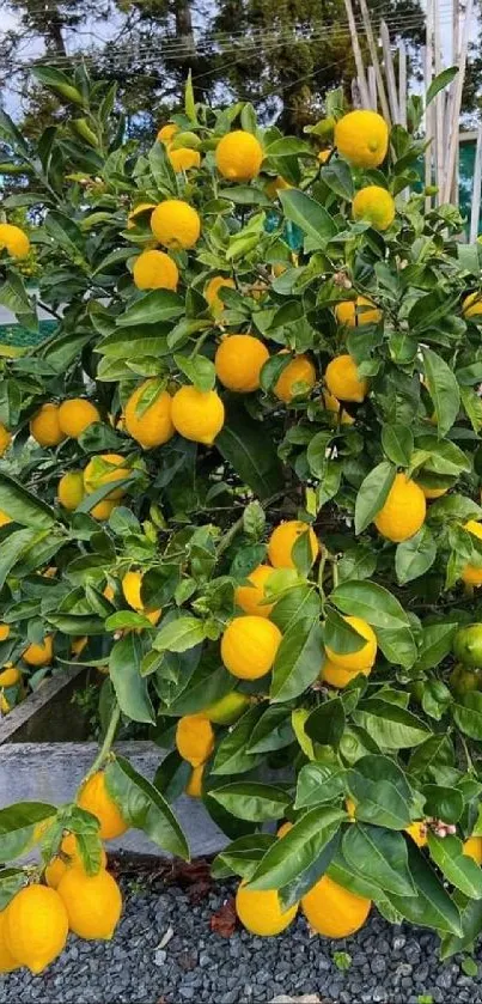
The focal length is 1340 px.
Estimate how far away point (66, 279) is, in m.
1.851
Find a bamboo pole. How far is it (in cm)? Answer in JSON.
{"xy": [389, 72], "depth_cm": 262.4}
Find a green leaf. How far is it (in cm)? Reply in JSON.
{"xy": [145, 807], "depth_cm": 132.5}
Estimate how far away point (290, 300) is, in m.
1.440
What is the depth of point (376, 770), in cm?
124.7
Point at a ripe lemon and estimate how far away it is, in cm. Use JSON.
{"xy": [91, 902], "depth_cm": 128.5}
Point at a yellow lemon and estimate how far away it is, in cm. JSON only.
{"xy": [150, 415], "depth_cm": 146.2}
